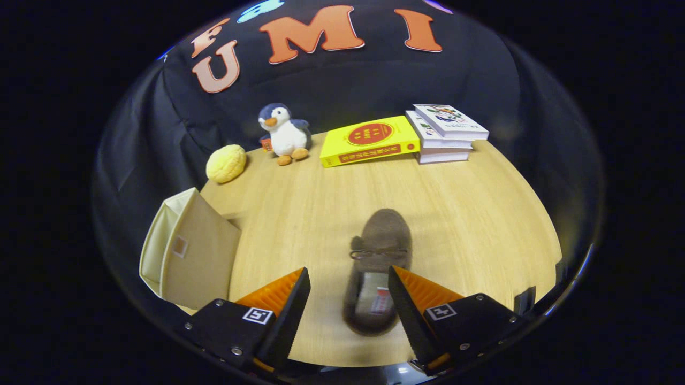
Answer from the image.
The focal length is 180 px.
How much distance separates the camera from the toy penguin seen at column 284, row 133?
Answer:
47.8cm
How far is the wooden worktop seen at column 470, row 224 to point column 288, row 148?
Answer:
53.2cm
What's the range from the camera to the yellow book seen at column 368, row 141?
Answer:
43.3cm
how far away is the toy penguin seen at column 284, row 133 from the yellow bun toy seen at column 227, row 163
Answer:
24.4cm
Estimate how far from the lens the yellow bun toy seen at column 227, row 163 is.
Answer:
49.4cm
